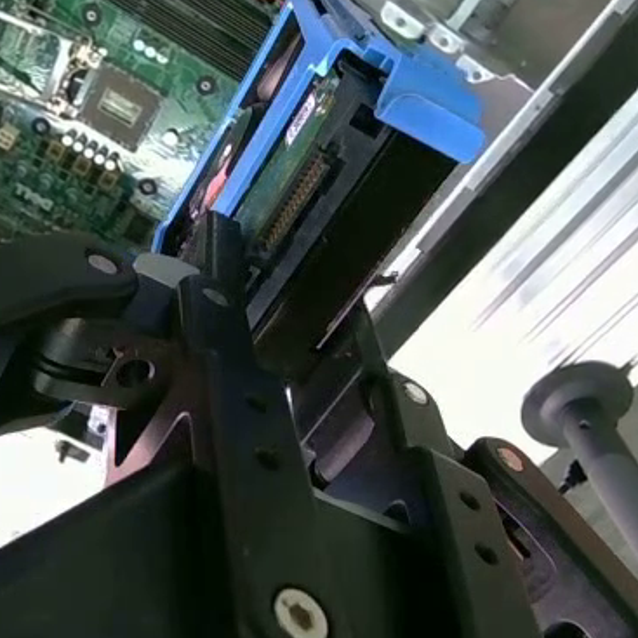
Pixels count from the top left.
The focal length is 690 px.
Input: The small square chip at (x=122, y=105) — how wide is it in reality in m?
Output: ~0.042 m
Input: Please report the distance between the lens and the small square chip at (x=122, y=105). I need it in m.
Output: ~0.412 m
